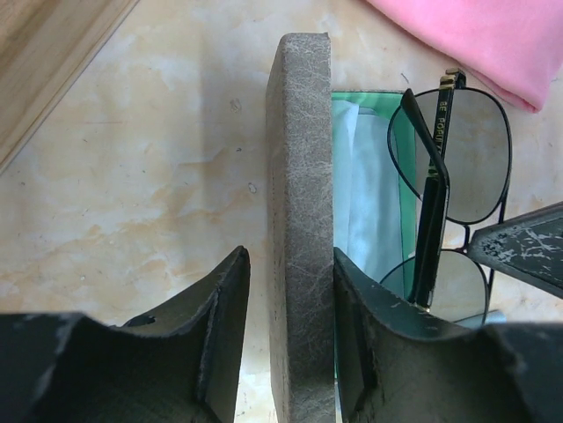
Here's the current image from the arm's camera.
Is it more than 10 centimetres from the camera to the surface at x=443, y=179? True or false? -> True.
Is the surface at x=89, y=264 more remote from the camera than the surface at x=329, y=133? True or false? -> True.
So how far away from us is the surface at x=189, y=79 in this picture (centimetres)? -> 18.9 centimetres.
How far away from the viewer does the surface at x=202, y=228 sit (centimetres)? -> 19.2 centimetres.
Need depth of the surface at x=341, y=204 from the camera. [centimetres] -> 18.5 centimetres.
The surface at x=138, y=322 from the surface at x=341, y=204, distance (centimetres)? -> 13.1 centimetres.
Would you say the surface at x=138, y=322 lies more than 3.2 centimetres from where the camera is? True or false? -> True.
